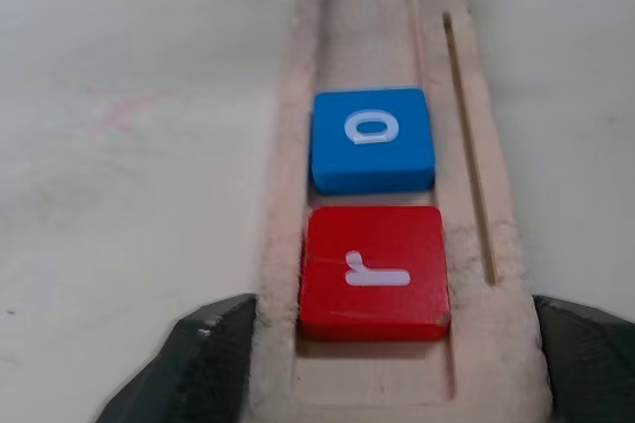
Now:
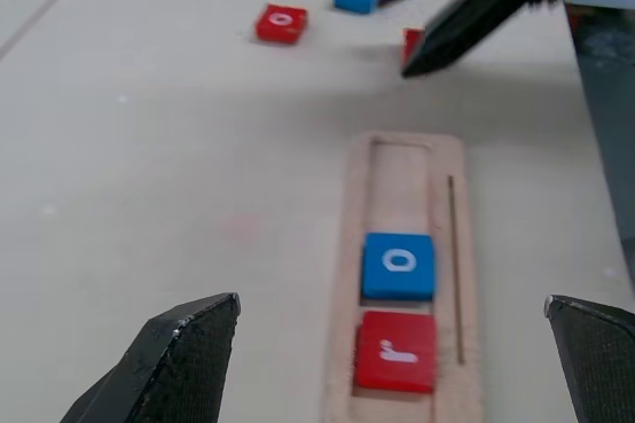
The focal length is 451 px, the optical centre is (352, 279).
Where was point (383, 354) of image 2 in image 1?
[351, 277]
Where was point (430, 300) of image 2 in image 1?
[429, 188]
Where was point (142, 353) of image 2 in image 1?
on the gripper
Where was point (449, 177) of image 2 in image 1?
[445, 15]
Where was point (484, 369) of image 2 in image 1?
[534, 291]
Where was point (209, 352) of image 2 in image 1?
on the gripper
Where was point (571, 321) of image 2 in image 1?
on the gripper
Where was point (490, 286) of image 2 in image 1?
[526, 160]
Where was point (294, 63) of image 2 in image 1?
out of view
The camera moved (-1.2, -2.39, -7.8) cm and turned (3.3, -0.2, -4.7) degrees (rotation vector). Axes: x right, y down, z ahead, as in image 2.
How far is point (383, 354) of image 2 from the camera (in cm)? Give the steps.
Match in image 1: (351, 277)
Lens distortion: small
With the camera's turn undone = (351, 277) rotated by (-3.3, 0.2, 4.7) degrees = (352, 303)
Shift in y = 303 - 354 = -51 px
Pixels from centre = 303 - 279 = 24 px
Depth = (focal length * move down - pixels from centre * move ahead) / shift = (451 * (-2.39) - 24 * (-7.8)) / (-51) = (-1077.89 - (-187.2)) / (-51) = -890.69 / (-51) = 17.5 cm
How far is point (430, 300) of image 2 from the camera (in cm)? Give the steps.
Match in image 1: (429, 188)
Lens distortion: small
With the camera's turn undone = (429, 188) rotated by (-3.3, 0.2, 4.7) degrees = (436, 221)
Shift in y = 221 - 300 = -79 px
Pixels from centre = 221 - 279 = -58 px
Depth = (focal length * move down - pixels from centre * move ahead) / shift = (451 * (-2.39) - (-58) * (-7.8)) / (-79) = (-1077.89 - 452.4) / (-79) = -1530.29 / (-79) = 19.4 cm
